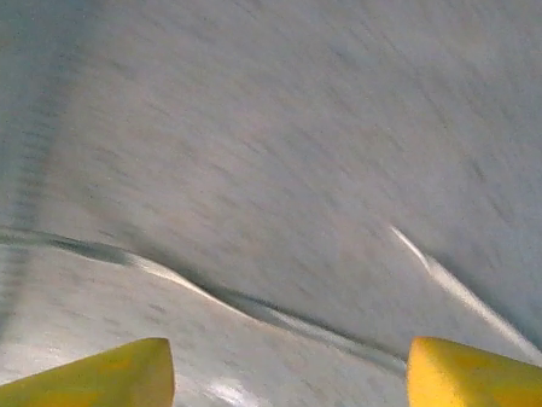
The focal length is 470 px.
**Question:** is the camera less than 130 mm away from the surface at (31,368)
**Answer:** no

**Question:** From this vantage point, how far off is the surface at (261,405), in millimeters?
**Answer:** 204 mm

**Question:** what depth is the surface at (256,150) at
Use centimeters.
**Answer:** 19.3 cm

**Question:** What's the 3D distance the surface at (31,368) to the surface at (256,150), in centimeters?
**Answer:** 13.6 cm

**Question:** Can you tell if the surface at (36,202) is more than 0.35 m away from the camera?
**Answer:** no

